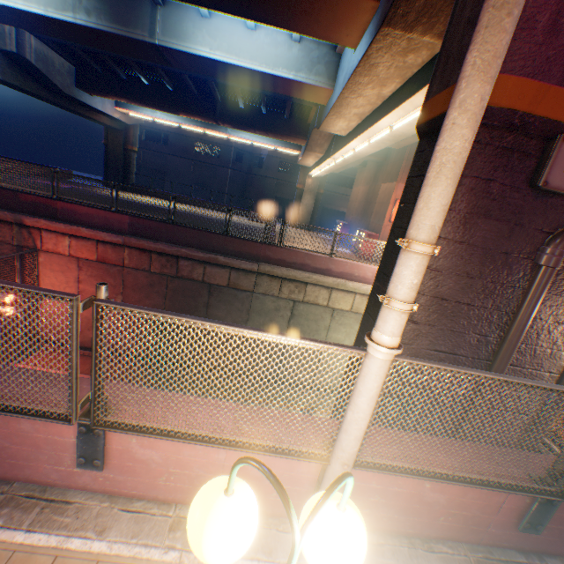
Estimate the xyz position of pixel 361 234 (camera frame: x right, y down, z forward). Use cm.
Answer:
(629, -372, 2225)

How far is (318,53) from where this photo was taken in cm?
1114

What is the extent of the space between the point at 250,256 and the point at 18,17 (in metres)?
13.2

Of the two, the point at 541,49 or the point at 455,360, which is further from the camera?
the point at 455,360

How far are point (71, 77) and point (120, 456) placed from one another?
2773 cm

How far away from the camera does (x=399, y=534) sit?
10.3 feet

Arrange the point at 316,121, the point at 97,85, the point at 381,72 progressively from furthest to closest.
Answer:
1. the point at 97,85
2. the point at 316,121
3. the point at 381,72

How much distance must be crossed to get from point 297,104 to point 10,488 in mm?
22367

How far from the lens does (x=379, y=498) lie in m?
2.98

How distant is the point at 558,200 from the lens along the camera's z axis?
3.59 metres

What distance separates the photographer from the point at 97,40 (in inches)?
464

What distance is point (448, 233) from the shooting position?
3721mm

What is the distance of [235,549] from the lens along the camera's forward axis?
1023 millimetres

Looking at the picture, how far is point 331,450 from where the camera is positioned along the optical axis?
2.56 metres

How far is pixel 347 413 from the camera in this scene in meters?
2.39

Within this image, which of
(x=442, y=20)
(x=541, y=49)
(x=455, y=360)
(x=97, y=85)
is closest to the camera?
(x=541, y=49)

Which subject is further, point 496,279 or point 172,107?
point 172,107

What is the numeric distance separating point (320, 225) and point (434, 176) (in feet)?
156

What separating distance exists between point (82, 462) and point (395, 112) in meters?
10.3

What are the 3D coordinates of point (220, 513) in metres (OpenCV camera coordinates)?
(-0.23, 0.86, 1.04)

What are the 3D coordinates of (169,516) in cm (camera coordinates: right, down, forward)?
(-113, 236, 283)

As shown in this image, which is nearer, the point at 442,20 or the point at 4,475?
the point at 4,475

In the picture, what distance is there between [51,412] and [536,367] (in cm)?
615
